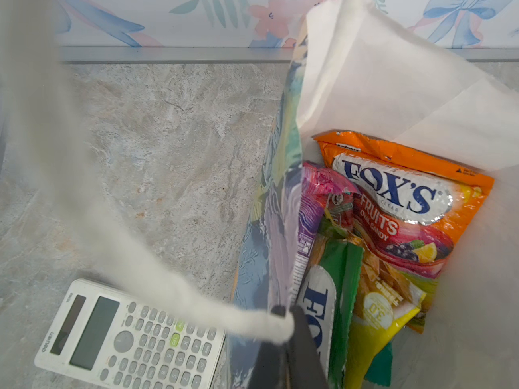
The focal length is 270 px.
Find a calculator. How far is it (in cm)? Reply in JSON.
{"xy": [114, 343], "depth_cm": 26.9}
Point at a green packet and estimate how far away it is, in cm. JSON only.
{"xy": [329, 285], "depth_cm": 16.7}
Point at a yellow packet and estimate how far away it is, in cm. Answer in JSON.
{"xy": [388, 300], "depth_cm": 17.8}
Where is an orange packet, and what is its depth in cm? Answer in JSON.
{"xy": [422, 196], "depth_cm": 19.3}
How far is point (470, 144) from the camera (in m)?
0.149
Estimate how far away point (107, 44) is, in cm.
38.6
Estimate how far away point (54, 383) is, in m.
0.264
